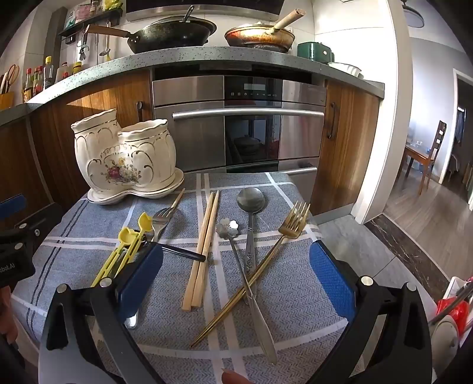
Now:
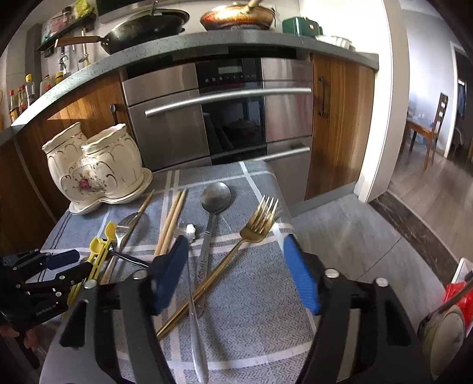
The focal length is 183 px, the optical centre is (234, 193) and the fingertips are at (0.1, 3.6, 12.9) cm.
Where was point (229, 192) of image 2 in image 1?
[263, 196]
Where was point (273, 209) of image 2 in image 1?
[306, 212]
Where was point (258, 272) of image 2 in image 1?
[299, 262]
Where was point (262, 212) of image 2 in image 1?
[295, 214]
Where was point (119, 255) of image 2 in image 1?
[162, 246]
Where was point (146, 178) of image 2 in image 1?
[178, 177]
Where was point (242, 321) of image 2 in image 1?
[293, 303]
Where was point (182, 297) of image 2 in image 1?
[233, 285]
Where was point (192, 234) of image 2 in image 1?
[235, 229]
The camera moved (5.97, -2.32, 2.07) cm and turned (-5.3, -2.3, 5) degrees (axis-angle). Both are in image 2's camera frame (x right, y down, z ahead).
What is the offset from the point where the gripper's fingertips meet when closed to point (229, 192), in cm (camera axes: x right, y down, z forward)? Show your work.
In image 1: (263, 196)
Lens distortion: small
With the camera's turn undone = (263, 196) rotated by (5.3, 2.3, -5) degrees = (270, 176)
Parallax in x = 270 - 229 = 41 px
Pixels from centre = 270 - 234 = 36 px
Depth = (focal length × move right - pixels from centre × move ahead) / parallax = (183 × 5.97 - 36 × 2.07) / 41 = (1092.51 - 74.52) / 41 = 1017.99 / 41 = 24.8 cm
Right of the camera = (x - centre x) × depth / focal length = (229 - 234) × 24.8 / 183 = -0.7 cm
Down from the camera = (y - centre y) × depth / focal length = (192 - 193) × 24.8 / 183 = -0.1 cm
From the fingertips = (right, down, depth) - fingertips = (-0.7, -0.1, 24.8) - (0.1, 3.6, 12.9) = (-0.8, -3.7, 11.9) cm
If I closed now, would that point be between the fingertips? no
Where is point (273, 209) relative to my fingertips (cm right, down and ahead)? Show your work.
In image 1: (306, 212)
Lens distortion: small
With the camera's turn undone = (306, 212) rotated by (5.3, 2.3, -5) degrees = (315, 188)
Parallax in x = 315 - 273 = 42 px
Pixels from centre = 315 - 234 = 81 px
Depth = (focal length × move right - pixels from centre × move ahead) / parallax = (183 × 5.97 - 81 × 2.07) / 42 = (1092.51 - 167.67) / 42 = 924.84 / 42 = 22.0 cm
Right of the camera ≈ 4.9 cm
Down from the camera ≈ 1.9 cm
From the fingertips = (right, down, depth) - fingertips = (4.9, 1.9, 22.0) - (0.1, 3.6, 12.9) = (4.8, -1.7, 9.1) cm
If I closed now, would that point be between the fingertips? no
